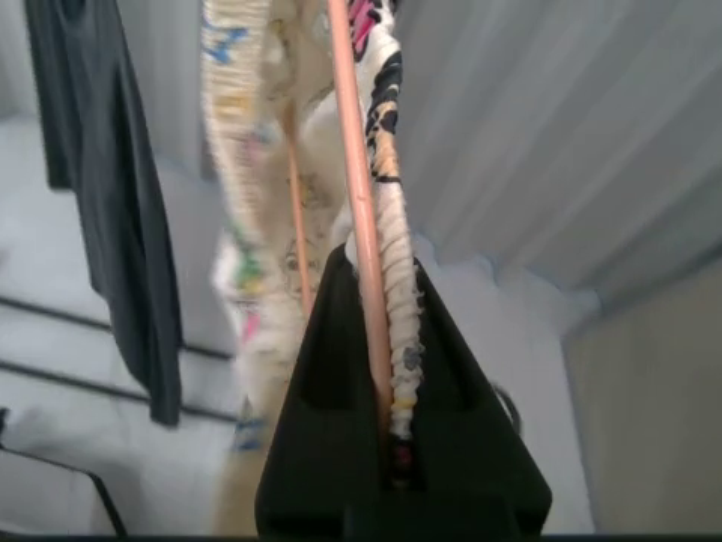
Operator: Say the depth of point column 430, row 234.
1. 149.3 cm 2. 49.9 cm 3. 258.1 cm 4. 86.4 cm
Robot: 1. 149.3 cm
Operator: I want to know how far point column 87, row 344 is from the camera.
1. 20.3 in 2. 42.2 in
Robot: 2. 42.2 in
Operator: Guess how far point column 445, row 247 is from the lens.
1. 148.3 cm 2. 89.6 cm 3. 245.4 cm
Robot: 1. 148.3 cm
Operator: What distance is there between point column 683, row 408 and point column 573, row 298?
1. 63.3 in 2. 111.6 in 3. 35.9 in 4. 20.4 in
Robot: 4. 20.4 in
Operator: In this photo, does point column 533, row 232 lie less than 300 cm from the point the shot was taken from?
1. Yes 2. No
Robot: 1. Yes
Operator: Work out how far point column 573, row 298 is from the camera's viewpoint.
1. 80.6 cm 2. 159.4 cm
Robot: 2. 159.4 cm
